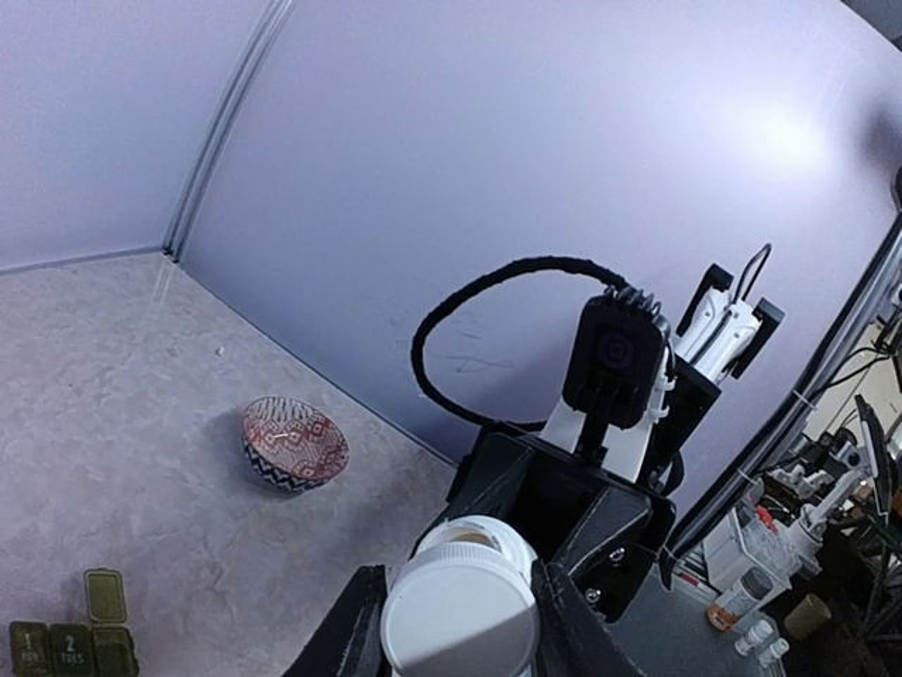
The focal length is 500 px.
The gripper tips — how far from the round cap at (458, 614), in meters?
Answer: ~0.021 m
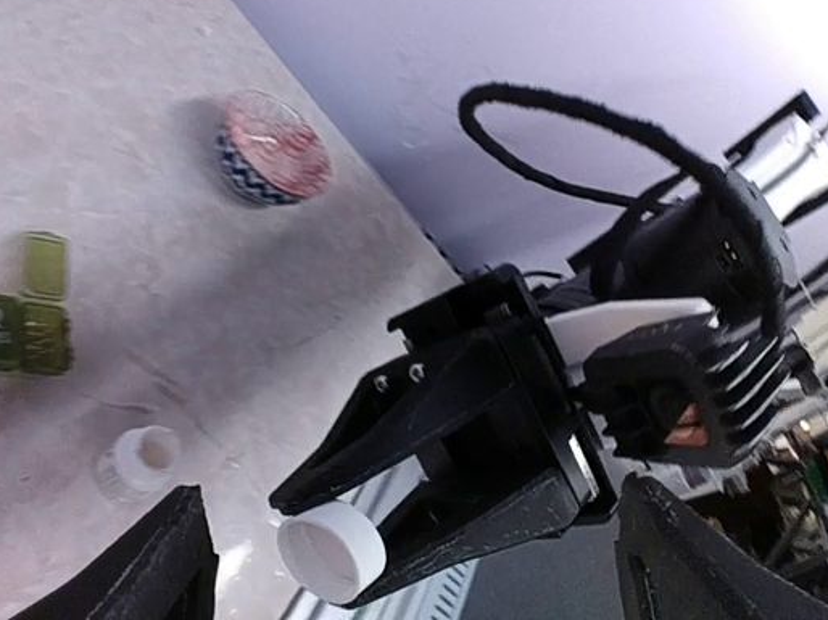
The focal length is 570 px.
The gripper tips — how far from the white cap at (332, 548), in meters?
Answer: ~0.052 m
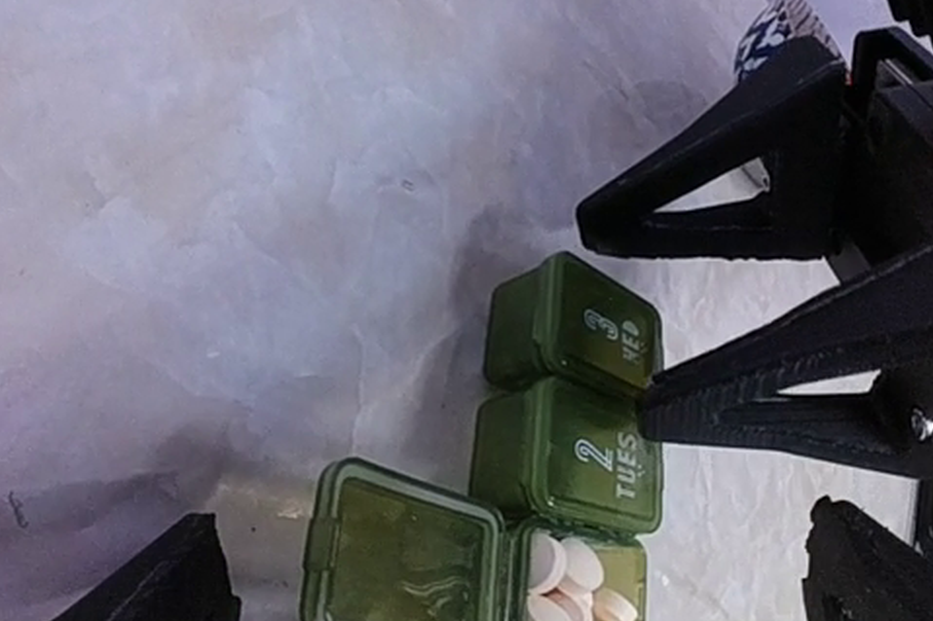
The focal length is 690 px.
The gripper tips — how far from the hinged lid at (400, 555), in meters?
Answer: ~0.018 m
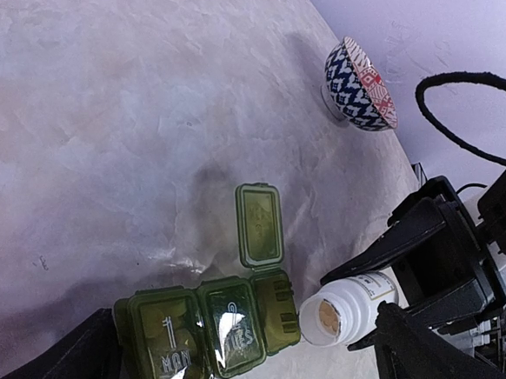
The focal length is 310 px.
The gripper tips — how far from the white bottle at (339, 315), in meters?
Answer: ~0.047 m
